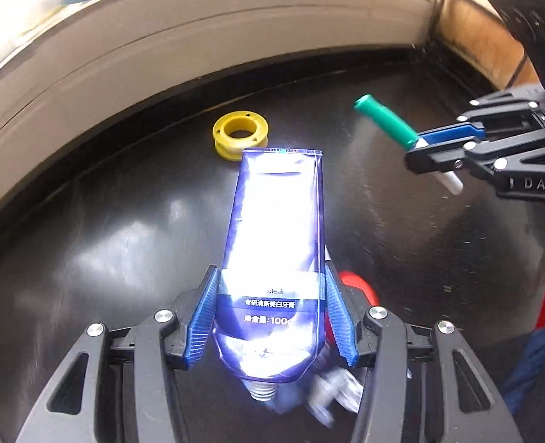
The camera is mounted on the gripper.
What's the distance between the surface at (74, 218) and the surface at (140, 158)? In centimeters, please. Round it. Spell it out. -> Eleven centimetres.
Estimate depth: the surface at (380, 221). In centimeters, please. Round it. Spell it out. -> Twenty-two centimetres.
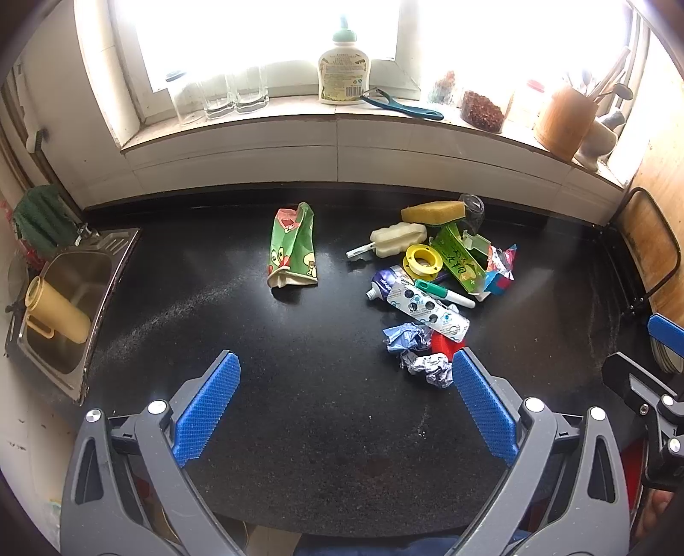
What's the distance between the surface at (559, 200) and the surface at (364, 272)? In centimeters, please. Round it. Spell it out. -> Forty-four centimetres.
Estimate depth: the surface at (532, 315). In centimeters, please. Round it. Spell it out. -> Thirty-four centimetres.
